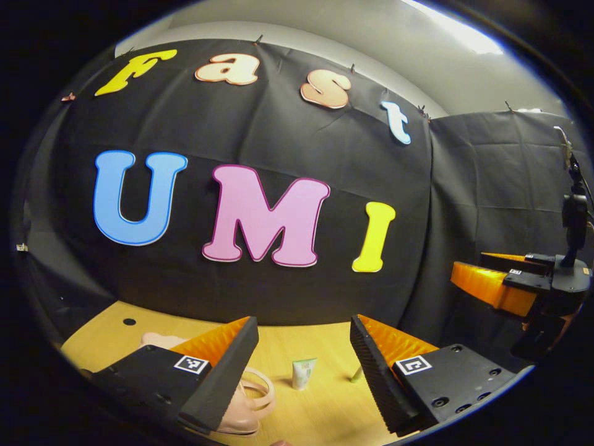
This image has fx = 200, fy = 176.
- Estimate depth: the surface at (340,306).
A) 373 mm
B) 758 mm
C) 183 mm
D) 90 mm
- B) 758 mm
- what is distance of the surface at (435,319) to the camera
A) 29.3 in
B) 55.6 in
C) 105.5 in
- A) 29.3 in
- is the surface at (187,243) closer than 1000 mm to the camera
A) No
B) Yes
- B) Yes
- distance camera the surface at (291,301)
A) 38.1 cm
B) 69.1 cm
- B) 69.1 cm
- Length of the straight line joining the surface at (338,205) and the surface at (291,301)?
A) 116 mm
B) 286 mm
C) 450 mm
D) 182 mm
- C) 450 mm
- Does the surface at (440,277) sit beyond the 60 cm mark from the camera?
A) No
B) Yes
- B) Yes
